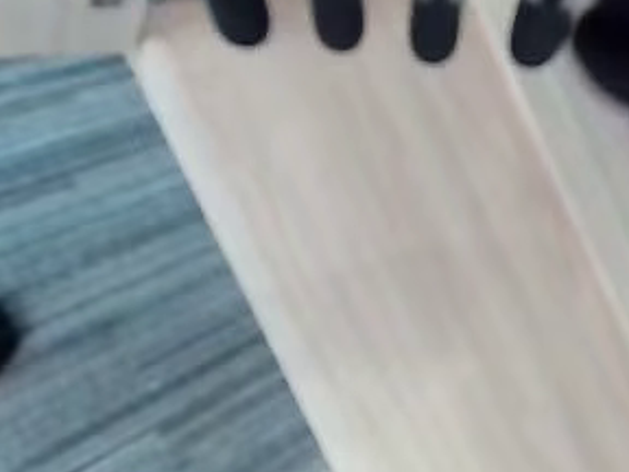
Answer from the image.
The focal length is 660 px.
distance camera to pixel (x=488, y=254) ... 26.0 in
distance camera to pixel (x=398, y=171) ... 25.2 in
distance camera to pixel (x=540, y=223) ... 27.1 in
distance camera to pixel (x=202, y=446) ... 24.3 in
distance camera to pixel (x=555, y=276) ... 27.0 in
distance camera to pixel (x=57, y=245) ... 23.7 in
